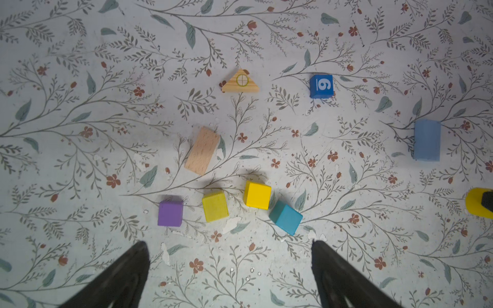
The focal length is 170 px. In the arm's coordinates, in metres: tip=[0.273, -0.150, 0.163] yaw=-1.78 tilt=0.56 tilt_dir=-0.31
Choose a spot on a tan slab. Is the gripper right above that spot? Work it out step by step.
Tan slab: at (202, 150)
Where the gripper would land: (224, 203)
Offset right in the image: about -0.030 m
Offset up in the image: about 0.066 m
Image right, in the arm's axes = (cos(yaw), sin(yaw)) = (cos(-1.78), sin(-1.78)) = (-0.208, -0.978)
Image up, in the arm's axes = (-sin(yaw), cos(yaw)) = (0.978, -0.208)
Move = offset right * image right + offset up * image up = -0.030 * (-0.208, -0.978) + 0.066 * (0.978, -0.208) = (0.071, 0.016) m
New position = tip + move = (0.273, -0.150) + (0.071, 0.016) = (0.344, -0.134) m
Distance to move = sqrt(0.071^2 + 0.016^2) = 0.073 m
Lined up (within 0.02 m)? 0.073 >= 0.02, so no
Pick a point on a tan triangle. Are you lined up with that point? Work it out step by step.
Tan triangle: at (240, 81)
Where the gripper would land: (224, 203)
Offset right in the image: about 0.025 m
Offset up in the image: about 0.164 m
Image right, in the arm's axes = (cos(yaw), sin(yaw)) = (cos(-1.78), sin(-1.78)) = (-0.208, -0.978)
Image up, in the arm's axes = (-sin(yaw), cos(yaw)) = (0.978, -0.208)
Move = offset right * image right + offset up * image up = 0.025 * (-0.208, -0.978) + 0.164 * (0.978, -0.208) = (0.155, -0.059) m
New position = tip + move = (0.273, -0.150) + (0.155, -0.059) = (0.428, -0.209) m
Distance to move = sqrt(0.155^2 + (-0.059)^2) = 0.166 m
Lined up (within 0.02 m)? 0.166 >= 0.02, so no
